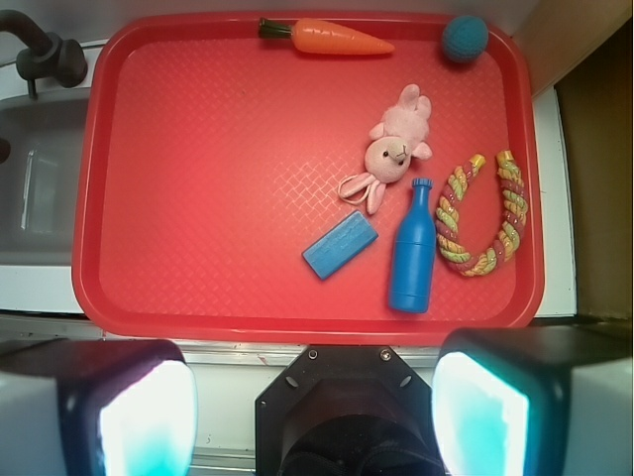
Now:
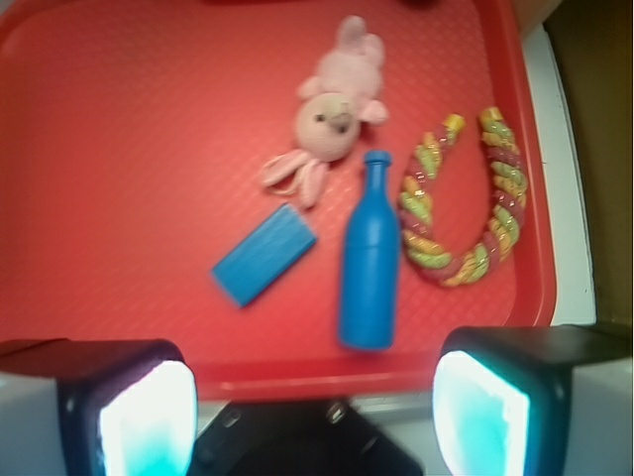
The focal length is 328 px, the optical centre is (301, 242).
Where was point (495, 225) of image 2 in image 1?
[503, 235]
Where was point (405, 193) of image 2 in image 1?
[440, 209]
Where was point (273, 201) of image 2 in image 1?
[347, 208]
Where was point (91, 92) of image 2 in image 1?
[214, 119]
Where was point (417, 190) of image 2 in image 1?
[449, 207]
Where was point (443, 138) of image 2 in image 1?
[469, 171]
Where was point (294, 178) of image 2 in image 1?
[362, 193]
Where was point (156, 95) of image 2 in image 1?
[263, 125]
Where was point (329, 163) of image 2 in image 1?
[386, 183]
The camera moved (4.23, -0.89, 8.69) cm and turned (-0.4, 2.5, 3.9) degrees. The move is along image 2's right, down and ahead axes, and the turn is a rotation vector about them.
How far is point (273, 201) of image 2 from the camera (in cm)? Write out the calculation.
Same point in image 1: (347, 208)
Lens distortion: small
Without the rotation = (347, 208) rotated by (0.4, -2.5, -3.9) degrees = (330, 203)
Shift in x = 330 - 273 = 57 px
Pixels from centre = 330 - 301 = 29 px
Depth = (focal length · move right - pixels from centre · move ahead) / shift = (328 · 4.23 - 29 · 8.69) / 57 = (1387.44 - 252.01) / 57 = 1135.43 / 57 = 19.9 cm
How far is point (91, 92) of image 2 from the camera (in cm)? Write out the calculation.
Same point in image 1: (214, 119)
Lens distortion: too large to triangulate
Depth by eye ≈ 21.7 cm
